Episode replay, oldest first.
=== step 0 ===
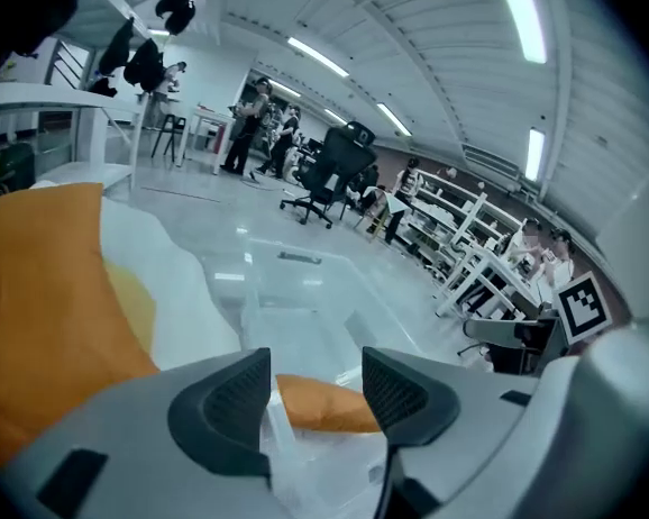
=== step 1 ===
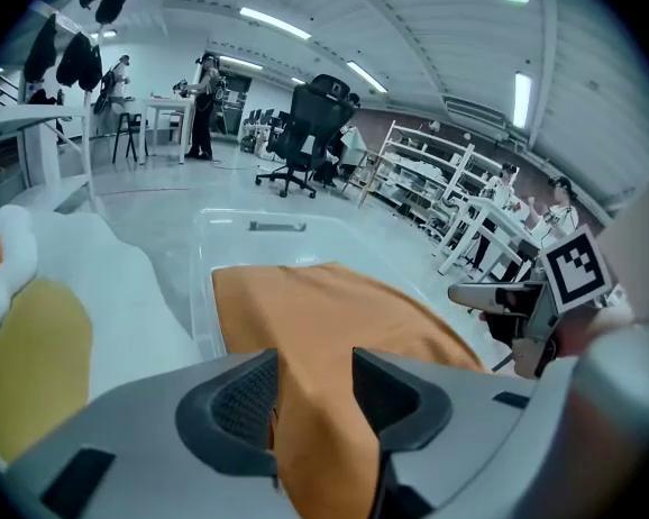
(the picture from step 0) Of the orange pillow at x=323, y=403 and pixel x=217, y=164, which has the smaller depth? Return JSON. {"answer": "orange pillow at x=323, y=403"}
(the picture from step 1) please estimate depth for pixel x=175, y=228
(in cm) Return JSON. {"answer_cm": 65.4}
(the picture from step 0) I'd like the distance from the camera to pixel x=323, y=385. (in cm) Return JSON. {"answer_cm": 35.3}
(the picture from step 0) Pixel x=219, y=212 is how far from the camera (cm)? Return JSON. {"answer_cm": 112.6}
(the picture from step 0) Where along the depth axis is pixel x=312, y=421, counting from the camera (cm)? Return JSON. {"answer_cm": 27.3}
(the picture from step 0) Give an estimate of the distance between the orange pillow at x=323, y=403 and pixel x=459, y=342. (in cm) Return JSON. {"answer_cm": 163.7}
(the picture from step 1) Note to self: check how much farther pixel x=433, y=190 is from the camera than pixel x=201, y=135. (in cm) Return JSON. {"answer_cm": 130.2}
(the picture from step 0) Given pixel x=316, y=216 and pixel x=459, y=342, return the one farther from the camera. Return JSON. {"answer": "pixel x=316, y=216"}
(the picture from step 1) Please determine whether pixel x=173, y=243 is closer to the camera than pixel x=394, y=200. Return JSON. {"answer": true}
